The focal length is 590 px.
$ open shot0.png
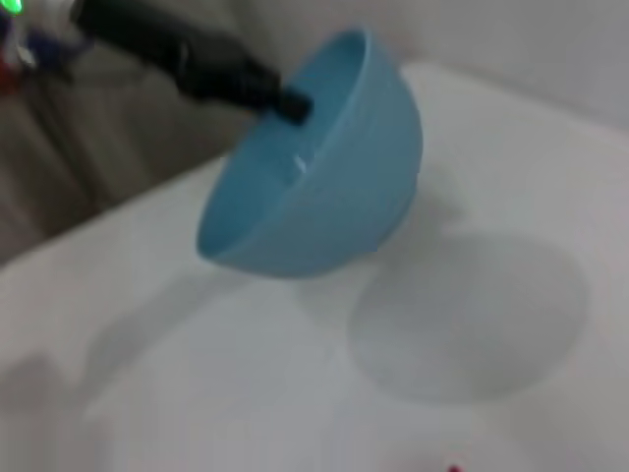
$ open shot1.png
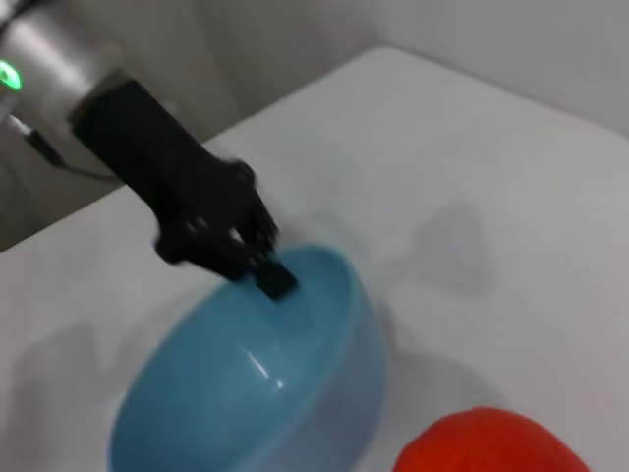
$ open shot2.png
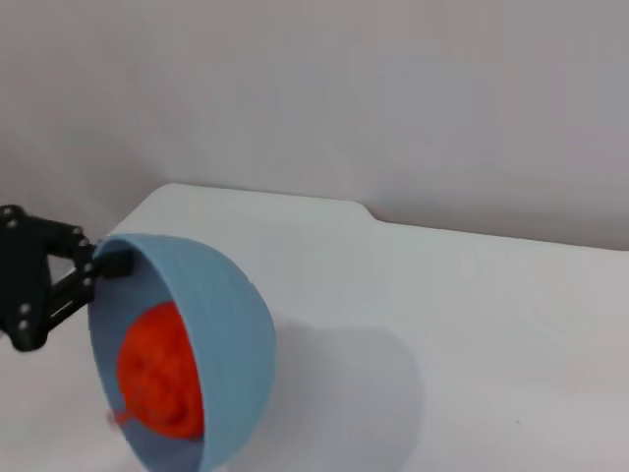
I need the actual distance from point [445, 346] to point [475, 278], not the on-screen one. 0.065 metres
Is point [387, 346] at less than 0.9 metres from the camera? Yes
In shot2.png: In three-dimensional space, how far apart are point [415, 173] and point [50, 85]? 0.502 metres
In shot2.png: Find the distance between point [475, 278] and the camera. 0.451 metres
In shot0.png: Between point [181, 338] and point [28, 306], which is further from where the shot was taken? Point [28, 306]
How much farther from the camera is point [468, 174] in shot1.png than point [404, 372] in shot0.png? 0.134 metres
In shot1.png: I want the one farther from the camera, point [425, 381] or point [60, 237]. Point [60, 237]
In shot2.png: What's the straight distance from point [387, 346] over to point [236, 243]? 0.256 metres
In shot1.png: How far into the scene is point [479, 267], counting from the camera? 0.423 metres
